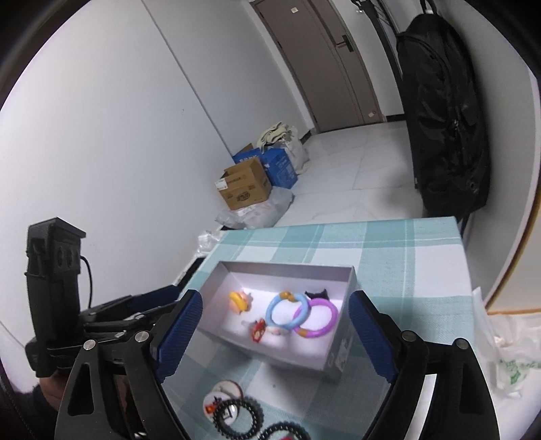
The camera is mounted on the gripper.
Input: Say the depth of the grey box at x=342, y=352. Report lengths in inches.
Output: 5.9
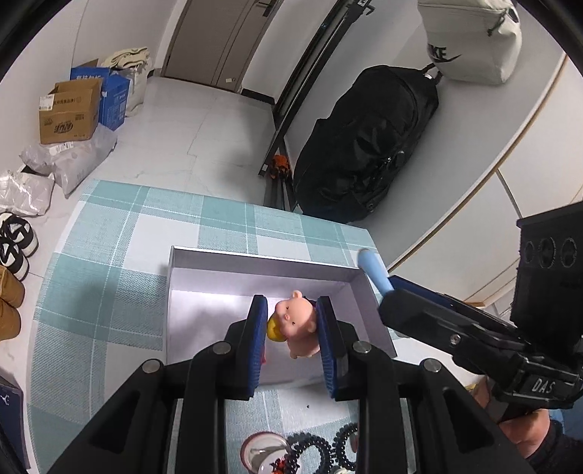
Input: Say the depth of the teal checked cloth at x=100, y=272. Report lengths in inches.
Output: 6.3
